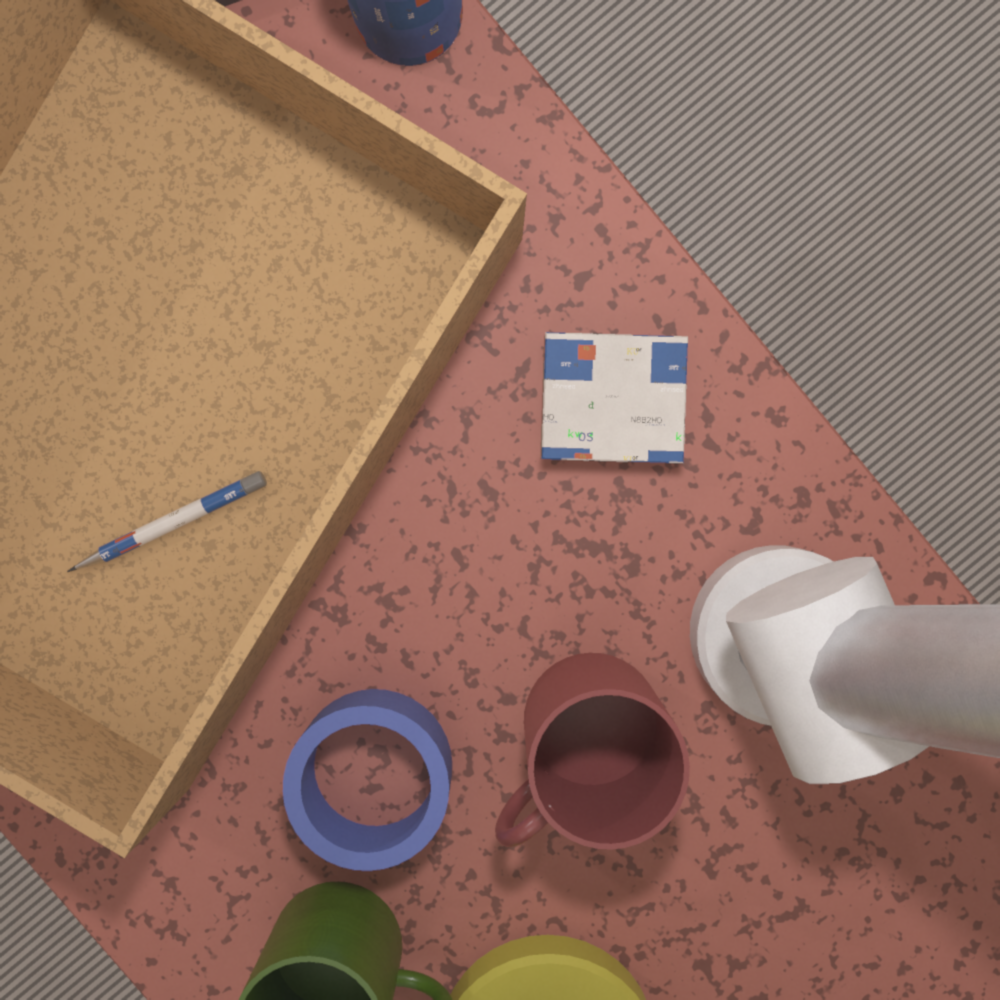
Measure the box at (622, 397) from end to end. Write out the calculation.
True size ≈ 8.5 cm
Endpoints: (542, 395), (685, 399)
Apparent size = √((685 − 542)² + (399 − 395)²) = 143 px
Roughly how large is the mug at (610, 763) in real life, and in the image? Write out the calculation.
True size ≈ 8.8 cm
Endpoints: (525, 742), (687, 783)
Apparent size = √((687 − 525)² + (783 − 742)²) = 167 px
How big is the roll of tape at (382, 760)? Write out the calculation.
True size ≈ 10.4 cm
Endpoints: (322, 856), (419, 704)
Apparent size = √((419 − 322)² + (856 − 704)²) = 180 px
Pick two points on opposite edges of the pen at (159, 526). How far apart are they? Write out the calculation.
True size ≈ 13.5 cm
Endpoints: (67, 571), (264, 477)
Apparent size = √((264 − 67)² + (571 − 477)²) = 218 px
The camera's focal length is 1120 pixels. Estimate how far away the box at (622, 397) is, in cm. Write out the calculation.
Distance from the camera = focal length × true size ÷ apparent size = 1120 × 8.5 ÷ 143 = 66.6 cm
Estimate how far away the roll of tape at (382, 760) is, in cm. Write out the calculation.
Distance from the camera = focal length × true size ÷ apparent size = 1120 × 10.4 ÷ 180 = 64.7 cm
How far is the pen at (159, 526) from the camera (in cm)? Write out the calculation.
Distance from the camera = focal length × true size ÷ apparent size = 1120 × 13.5 ÷ 218 = 69.4 cm
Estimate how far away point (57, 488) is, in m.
0.690
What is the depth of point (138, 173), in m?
0.683
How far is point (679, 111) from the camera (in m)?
1.333
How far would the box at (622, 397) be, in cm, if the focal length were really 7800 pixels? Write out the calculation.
Distance from the camera = focal length × true size ÷ apparent size = 7800 × 8.5 ÷ 143 = 463.6 cm
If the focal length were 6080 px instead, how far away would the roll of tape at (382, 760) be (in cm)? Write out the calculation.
Distance from the camera = focal length × true size ÷ apparent size = 6080 × 10.4 ÷ 180 = 351.3 cm
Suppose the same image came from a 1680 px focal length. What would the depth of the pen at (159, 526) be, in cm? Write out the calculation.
Distance from the camera = focal length × true size ÷ apparent size = 1680 × 13.5 ÷ 218 = 104.0 cm
